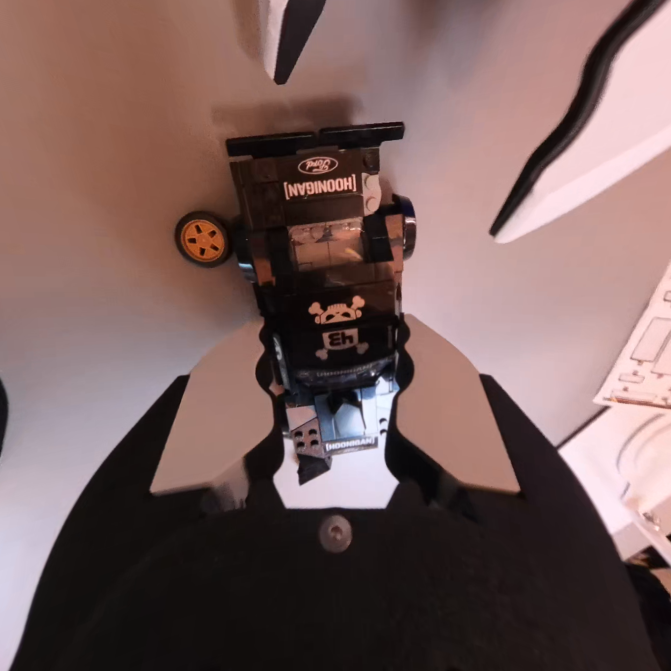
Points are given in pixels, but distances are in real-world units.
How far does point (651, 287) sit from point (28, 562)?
18.50 inches

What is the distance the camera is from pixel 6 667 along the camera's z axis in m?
0.252

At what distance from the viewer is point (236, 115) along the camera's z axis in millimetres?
119

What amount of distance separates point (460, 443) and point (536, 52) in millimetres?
171

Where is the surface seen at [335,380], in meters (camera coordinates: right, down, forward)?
(0.000, 0.022, 0.135)

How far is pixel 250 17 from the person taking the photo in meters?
0.107

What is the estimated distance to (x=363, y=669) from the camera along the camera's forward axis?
0.036 m

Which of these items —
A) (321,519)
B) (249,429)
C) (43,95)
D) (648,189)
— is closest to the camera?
(321,519)

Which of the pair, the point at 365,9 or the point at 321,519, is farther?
the point at 365,9

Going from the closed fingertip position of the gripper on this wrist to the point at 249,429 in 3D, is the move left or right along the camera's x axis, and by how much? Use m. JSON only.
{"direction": "left", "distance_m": 0.022}

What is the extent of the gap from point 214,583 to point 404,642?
29mm

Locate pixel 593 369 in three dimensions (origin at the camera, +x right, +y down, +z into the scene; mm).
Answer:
(188, 25, 205)

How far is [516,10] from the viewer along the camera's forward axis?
0.385 feet

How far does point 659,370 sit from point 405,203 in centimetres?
23.2

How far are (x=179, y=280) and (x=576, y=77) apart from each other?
0.693ft

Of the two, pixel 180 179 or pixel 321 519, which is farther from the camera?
pixel 180 179

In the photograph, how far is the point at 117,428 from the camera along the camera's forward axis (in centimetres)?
17.0

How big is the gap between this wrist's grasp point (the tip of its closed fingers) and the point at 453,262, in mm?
75

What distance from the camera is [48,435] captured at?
165 millimetres

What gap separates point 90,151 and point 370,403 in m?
0.167

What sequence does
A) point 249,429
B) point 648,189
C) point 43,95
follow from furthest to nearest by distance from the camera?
point 648,189 > point 43,95 > point 249,429

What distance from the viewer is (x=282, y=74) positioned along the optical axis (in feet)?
0.290

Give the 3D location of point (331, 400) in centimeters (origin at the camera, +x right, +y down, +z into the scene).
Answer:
(-0.2, 3.3, 14.5)

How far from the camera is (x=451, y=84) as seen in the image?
0.409 ft

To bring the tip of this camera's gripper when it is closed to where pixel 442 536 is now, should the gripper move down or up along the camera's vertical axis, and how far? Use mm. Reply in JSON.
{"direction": "down", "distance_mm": 43}

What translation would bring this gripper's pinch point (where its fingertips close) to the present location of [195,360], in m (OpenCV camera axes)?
(-0.079, 0.022, 0.015)

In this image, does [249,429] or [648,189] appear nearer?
[249,429]
